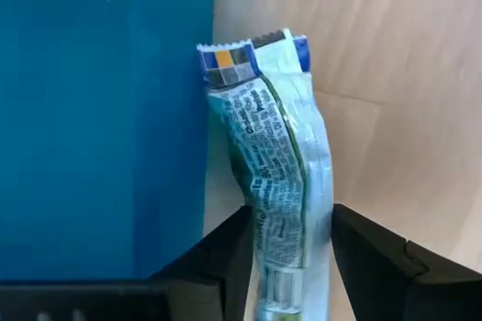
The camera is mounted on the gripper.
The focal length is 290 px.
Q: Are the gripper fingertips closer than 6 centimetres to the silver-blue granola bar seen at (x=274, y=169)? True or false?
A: True
